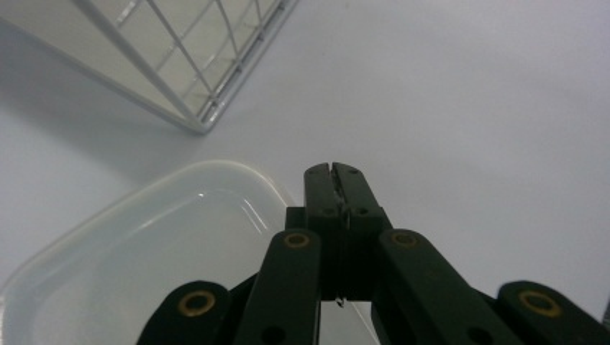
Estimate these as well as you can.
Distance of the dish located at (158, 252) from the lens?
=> The dish located at (158, 252) is at a depth of 171mm.
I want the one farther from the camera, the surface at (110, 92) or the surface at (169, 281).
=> Between the surface at (169, 281) and the surface at (110, 92), the one that lies farther from the camera is the surface at (110, 92).
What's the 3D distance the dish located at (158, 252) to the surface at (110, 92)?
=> As the crow flies, the dish located at (158, 252) to the surface at (110, 92) is 104mm.
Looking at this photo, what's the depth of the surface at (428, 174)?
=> The z-distance from the camera to the surface at (428, 174) is 175mm.
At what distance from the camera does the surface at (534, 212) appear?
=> The distance from the camera to the surface at (534, 212) is 171mm.
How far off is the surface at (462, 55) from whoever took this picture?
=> The picture puts the surface at (462, 55) at a depth of 189mm.
